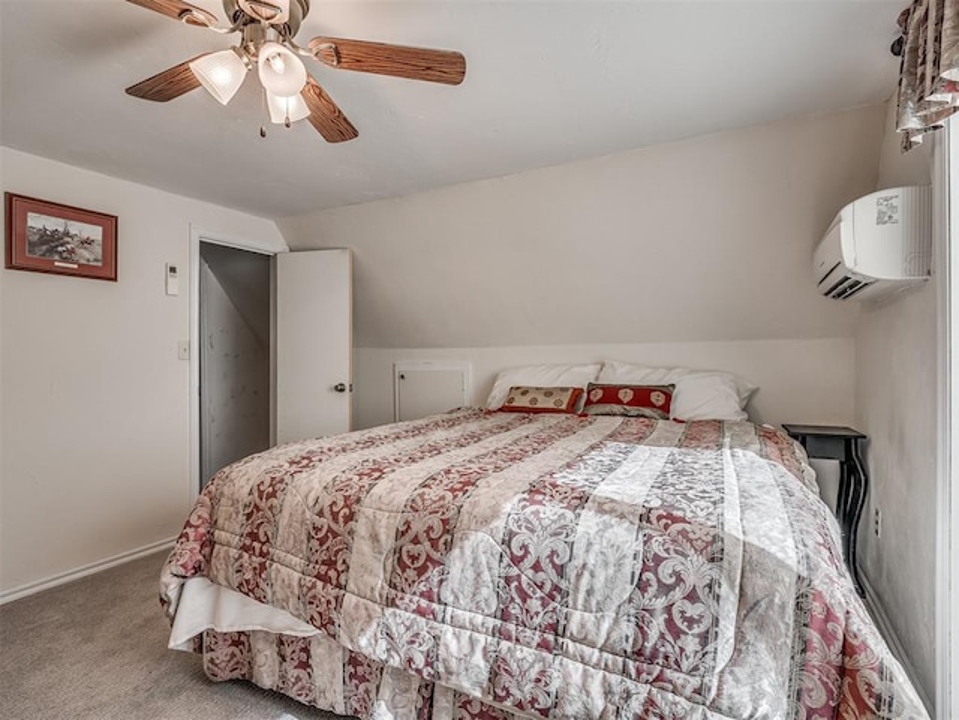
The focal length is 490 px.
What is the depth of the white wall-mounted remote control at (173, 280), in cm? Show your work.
Edge pixels: (172, 264), (172, 296)
Physical size parallel to the image plane ~ 19.1 cm
Apparent size = 296 - 264 = 32 px
Depth = focal length * physical size / apparent size = 490 * 19.1 / 32 = 292.5 cm
